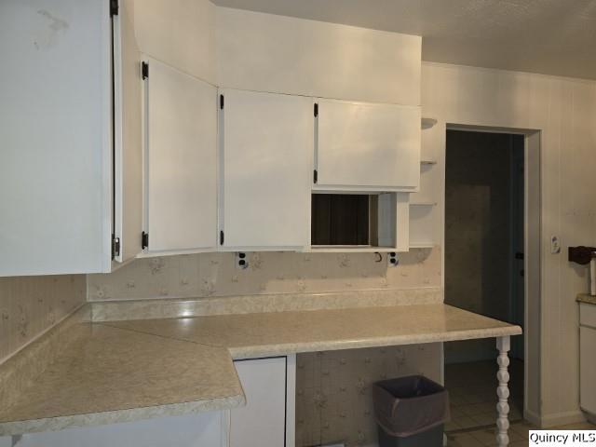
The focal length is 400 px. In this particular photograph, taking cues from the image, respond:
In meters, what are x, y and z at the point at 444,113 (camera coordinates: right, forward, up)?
(0.96, 2.64, 0.72)

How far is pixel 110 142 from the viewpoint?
3.73ft

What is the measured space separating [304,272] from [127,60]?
1501 millimetres

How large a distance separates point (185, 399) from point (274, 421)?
654 millimetres

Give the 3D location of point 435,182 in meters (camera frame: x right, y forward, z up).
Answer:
(0.88, 2.58, 0.27)

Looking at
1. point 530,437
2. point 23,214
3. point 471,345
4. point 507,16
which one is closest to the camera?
point 23,214

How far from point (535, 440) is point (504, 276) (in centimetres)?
207

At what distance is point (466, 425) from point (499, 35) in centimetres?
255

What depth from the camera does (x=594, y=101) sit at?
2996mm

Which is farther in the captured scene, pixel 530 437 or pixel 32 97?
pixel 530 437

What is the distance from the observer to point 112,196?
1168 mm

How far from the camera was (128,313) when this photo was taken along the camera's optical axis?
212cm

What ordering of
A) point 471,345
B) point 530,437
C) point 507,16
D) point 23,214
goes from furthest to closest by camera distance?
point 471,345 > point 530,437 > point 507,16 > point 23,214

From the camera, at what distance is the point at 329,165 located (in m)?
2.08

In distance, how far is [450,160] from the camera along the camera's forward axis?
4109 mm

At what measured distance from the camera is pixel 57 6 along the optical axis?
109 centimetres

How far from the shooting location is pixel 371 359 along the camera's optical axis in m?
2.51

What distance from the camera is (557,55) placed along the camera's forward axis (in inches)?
99.2

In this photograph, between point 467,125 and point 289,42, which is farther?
point 467,125

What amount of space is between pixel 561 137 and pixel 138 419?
3.18 meters

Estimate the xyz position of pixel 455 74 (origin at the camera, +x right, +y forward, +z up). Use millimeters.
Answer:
(1050, 2676, 988)

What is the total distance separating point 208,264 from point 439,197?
1.50 m

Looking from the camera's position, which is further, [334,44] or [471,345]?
[471,345]
